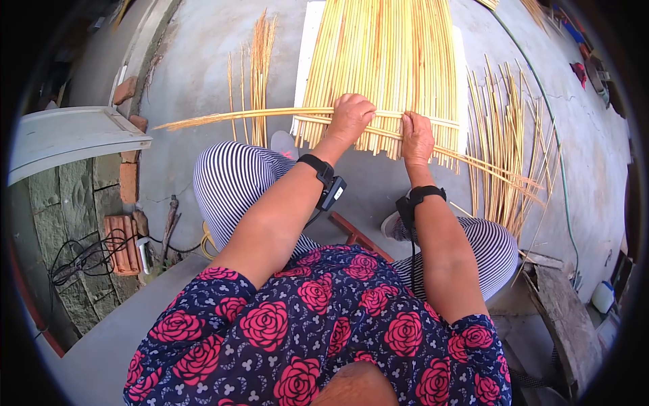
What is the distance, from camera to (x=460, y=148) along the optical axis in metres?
0.422

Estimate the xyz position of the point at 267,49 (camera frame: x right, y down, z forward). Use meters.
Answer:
(-0.208, -0.596, 0.576)

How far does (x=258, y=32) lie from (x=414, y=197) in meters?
0.802

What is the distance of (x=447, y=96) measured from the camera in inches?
15.19

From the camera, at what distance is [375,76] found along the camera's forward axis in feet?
1.292

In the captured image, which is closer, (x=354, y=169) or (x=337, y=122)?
(x=337, y=122)

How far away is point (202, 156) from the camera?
286mm

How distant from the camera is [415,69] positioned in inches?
14.81

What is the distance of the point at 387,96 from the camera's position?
1.321ft

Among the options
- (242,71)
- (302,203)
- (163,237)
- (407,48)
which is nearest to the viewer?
(302,203)

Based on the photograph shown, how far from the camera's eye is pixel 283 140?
25.52 inches

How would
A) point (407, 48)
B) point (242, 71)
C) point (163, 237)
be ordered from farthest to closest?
point (163, 237) → point (242, 71) → point (407, 48)

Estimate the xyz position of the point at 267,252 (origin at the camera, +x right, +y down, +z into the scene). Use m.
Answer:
(-0.069, 0.050, 0.244)

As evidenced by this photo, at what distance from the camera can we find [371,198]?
0.720 m

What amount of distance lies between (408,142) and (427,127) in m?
0.055

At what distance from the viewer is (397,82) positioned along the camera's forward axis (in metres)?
0.389

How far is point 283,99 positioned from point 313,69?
26.6 centimetres

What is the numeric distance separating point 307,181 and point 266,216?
0.088 metres

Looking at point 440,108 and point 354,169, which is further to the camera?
point 354,169

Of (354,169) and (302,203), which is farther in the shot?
(354,169)

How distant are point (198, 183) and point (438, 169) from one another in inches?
28.71

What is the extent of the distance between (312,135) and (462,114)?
383 millimetres

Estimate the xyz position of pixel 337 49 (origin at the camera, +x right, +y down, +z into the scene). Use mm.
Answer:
(30, -376, 378)
